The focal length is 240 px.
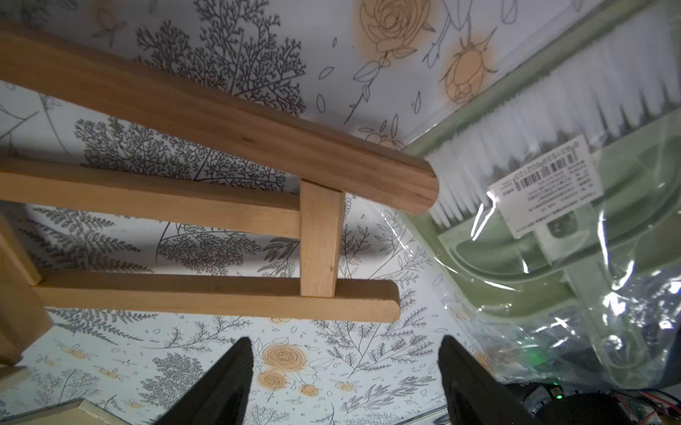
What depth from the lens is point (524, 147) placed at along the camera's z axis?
108 millimetres

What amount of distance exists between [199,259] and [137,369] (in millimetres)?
173

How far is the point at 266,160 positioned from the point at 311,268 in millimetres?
52

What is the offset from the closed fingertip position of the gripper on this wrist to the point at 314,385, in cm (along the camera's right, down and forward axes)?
(-2.9, 10.6, 13.7)

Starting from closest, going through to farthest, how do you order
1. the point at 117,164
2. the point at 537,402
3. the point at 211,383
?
the point at 211,383 → the point at 117,164 → the point at 537,402

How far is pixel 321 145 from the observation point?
89 millimetres

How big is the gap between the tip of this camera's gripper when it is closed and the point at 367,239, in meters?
0.064

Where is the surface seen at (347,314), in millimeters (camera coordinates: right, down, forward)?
(2, 51, 129)

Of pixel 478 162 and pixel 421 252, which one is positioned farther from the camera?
pixel 421 252

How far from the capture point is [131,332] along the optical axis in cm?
20.6

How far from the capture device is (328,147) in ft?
0.294

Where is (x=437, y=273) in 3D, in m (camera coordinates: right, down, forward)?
(0.061, 0.036, 0.156)

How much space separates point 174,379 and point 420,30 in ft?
1.100

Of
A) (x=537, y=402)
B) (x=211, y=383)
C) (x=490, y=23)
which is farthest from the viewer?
(x=537, y=402)

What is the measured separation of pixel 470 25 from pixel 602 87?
0.191 feet

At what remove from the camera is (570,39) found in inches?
3.55

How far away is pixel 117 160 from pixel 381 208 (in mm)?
146

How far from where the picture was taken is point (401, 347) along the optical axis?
7.75 inches

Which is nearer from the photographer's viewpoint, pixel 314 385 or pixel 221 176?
pixel 221 176

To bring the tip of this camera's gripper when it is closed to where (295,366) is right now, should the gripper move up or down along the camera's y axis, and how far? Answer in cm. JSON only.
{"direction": "down", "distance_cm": 7.9}

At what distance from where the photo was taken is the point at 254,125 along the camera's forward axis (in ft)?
0.289

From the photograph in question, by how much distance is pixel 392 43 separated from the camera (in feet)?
0.324

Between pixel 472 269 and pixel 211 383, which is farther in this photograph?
pixel 472 269

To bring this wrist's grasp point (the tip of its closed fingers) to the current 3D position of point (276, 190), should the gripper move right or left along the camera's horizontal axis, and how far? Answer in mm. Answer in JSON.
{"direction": "left", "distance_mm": 38}

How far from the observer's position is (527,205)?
0.382 ft

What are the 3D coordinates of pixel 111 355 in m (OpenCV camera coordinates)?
(-0.218, 0.124, 0.224)
